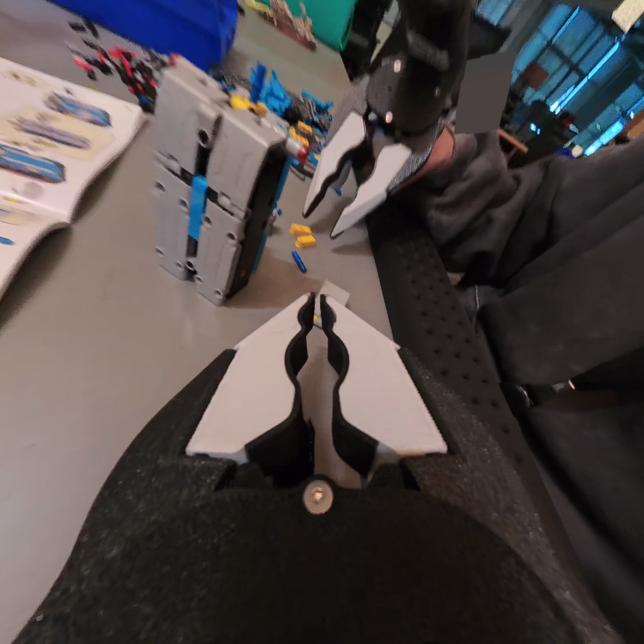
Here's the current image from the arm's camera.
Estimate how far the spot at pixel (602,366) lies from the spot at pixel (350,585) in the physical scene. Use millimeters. 304mm.
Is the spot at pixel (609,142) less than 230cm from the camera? No.
